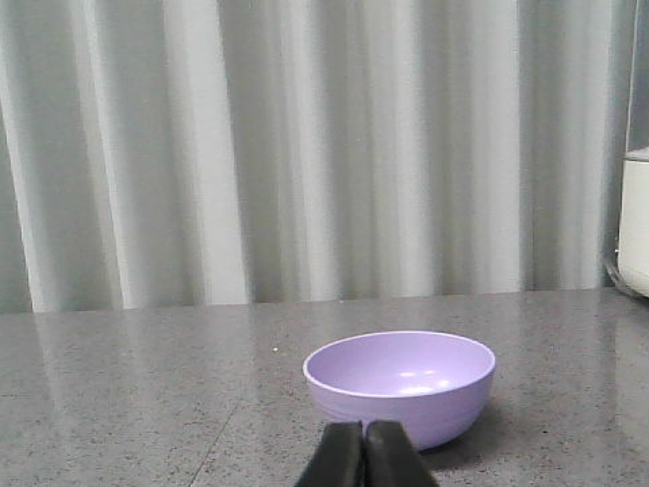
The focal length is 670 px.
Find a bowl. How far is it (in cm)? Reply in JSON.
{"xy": [418, 379], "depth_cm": 51.0}
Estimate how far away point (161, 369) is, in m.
0.643
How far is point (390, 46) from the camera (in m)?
0.814
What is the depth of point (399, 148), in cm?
83.6
